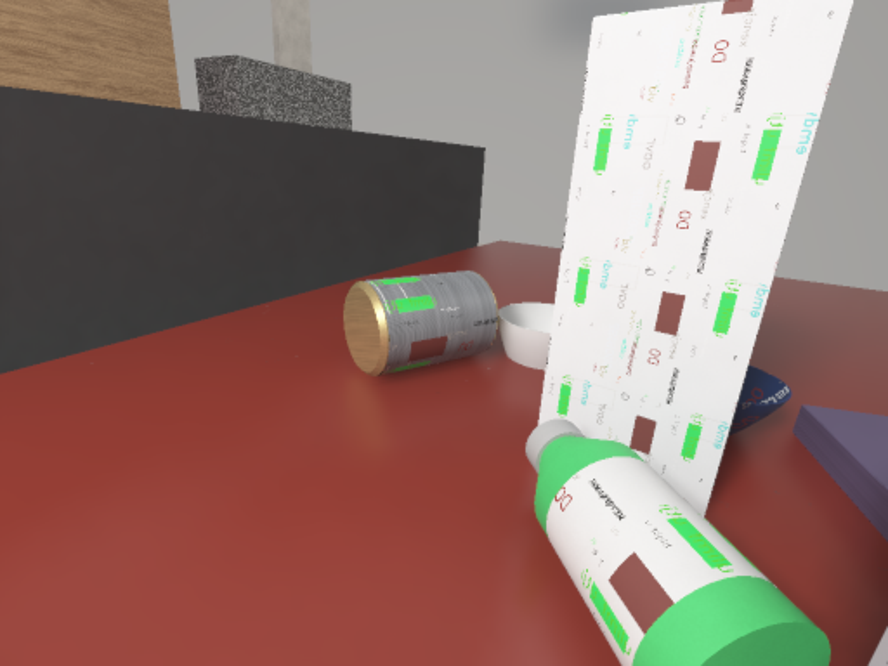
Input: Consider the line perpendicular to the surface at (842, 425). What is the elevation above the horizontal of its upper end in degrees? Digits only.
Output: 90
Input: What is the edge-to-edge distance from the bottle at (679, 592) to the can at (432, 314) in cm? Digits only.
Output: 13.4
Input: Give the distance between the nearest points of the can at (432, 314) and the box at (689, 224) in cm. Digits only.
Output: 9.9
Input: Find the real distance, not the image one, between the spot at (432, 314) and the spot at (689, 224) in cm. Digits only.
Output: 19.2
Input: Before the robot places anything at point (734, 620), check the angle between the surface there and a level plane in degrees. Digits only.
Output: 19
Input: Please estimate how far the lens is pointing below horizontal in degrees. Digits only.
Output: 20
